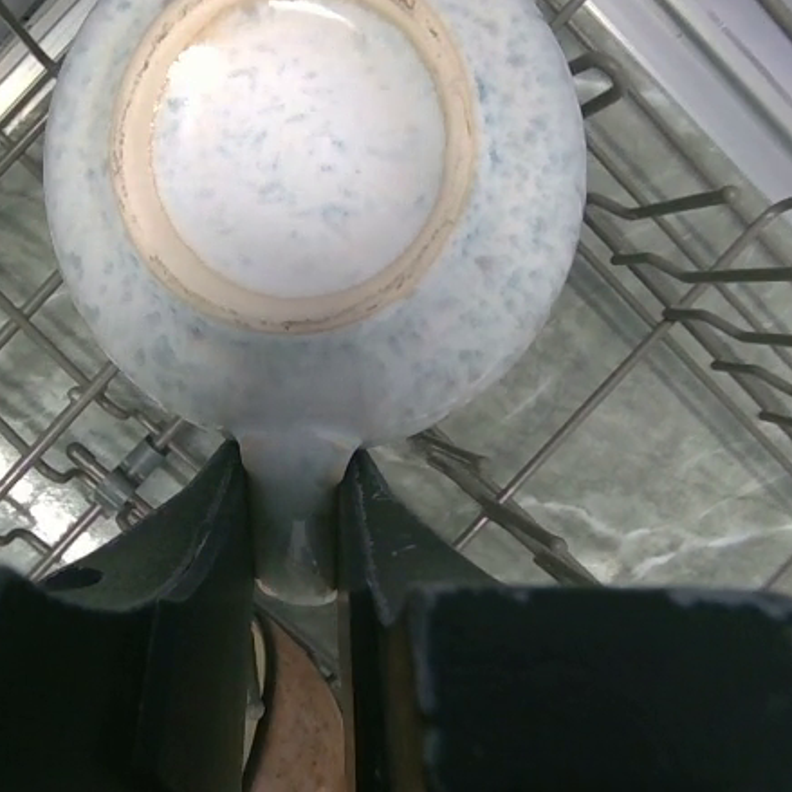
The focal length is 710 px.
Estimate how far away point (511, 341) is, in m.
0.12
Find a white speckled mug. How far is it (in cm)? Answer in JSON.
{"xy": [316, 152], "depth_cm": 10.8}
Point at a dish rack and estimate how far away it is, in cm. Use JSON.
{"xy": [697, 266], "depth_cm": 30.7}
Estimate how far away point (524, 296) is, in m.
0.12
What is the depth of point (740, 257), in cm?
30.9
